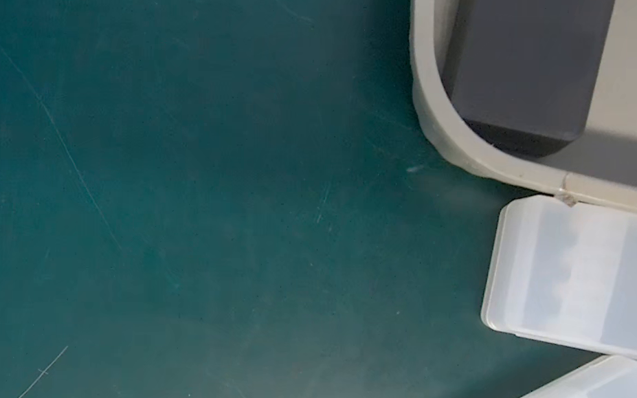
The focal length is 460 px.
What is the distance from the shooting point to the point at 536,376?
10.56 inches

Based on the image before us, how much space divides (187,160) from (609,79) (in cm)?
23.4

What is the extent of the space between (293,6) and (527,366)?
230 millimetres

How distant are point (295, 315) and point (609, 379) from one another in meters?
0.17

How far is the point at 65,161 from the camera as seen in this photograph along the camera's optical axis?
25.6cm

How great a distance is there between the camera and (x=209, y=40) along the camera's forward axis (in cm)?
27.2

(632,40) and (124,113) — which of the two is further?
(632,40)

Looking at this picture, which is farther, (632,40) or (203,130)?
(632,40)

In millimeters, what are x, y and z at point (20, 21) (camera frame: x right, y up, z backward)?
(-176, 97, -263)

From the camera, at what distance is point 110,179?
0.843 ft

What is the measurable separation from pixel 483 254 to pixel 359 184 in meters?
0.08

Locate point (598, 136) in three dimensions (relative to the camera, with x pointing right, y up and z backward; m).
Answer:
(0.148, 0.029, -0.285)

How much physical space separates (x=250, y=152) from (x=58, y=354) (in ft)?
0.52

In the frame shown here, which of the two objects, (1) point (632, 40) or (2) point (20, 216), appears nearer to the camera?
(2) point (20, 216)

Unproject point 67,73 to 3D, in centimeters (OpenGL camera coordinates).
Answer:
(-14.8, 6.8, -26.2)

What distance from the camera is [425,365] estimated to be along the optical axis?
26.3 centimetres

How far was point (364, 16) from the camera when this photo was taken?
0.919ft

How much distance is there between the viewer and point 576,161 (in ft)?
0.92

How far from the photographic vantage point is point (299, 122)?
270mm

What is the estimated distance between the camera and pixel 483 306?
10.42 inches

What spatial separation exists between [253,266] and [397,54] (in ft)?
0.45
